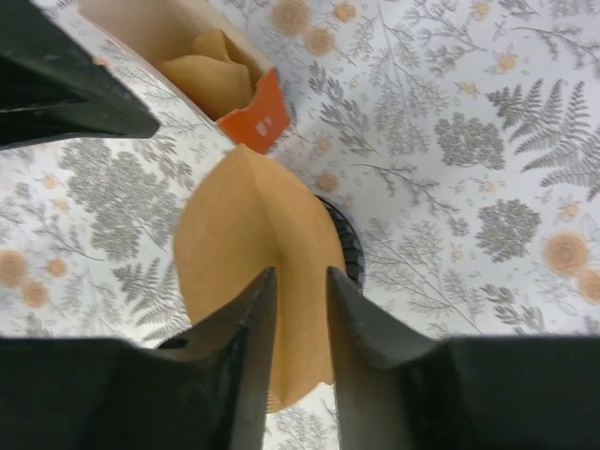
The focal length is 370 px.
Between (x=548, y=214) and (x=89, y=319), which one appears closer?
(x=548, y=214)

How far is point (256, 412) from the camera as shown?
87 mm

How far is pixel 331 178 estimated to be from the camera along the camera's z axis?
1.206ft

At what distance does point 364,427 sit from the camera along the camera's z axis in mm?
67

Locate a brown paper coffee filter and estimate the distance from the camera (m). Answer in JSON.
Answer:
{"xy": [248, 225], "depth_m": 0.171}

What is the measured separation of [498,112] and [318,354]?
11.91 inches

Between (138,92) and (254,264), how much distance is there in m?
0.31

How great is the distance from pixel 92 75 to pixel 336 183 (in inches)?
10.90

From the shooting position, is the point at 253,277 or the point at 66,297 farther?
the point at 66,297

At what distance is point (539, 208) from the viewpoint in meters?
0.35

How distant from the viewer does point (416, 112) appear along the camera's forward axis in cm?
36.0

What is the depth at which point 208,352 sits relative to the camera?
66 millimetres

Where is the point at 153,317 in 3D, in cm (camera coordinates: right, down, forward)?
(-15.8, 9.3, 38.4)

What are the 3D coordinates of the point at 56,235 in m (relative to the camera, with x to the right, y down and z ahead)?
(-0.268, 0.007, 0.394)

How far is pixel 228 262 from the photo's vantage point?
0.557 feet

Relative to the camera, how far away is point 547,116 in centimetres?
34.9

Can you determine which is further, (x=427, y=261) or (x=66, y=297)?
(x=66, y=297)

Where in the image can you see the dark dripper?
(349, 248)

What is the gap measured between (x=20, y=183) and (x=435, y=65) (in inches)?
17.96
